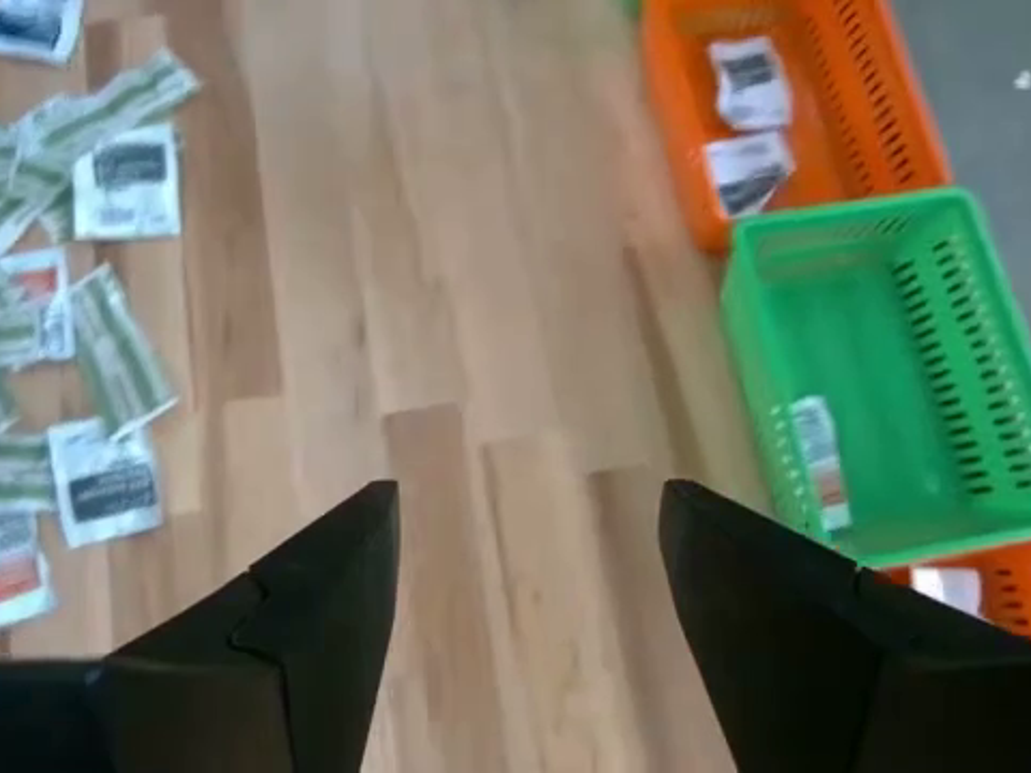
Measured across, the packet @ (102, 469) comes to 4.4 cm.
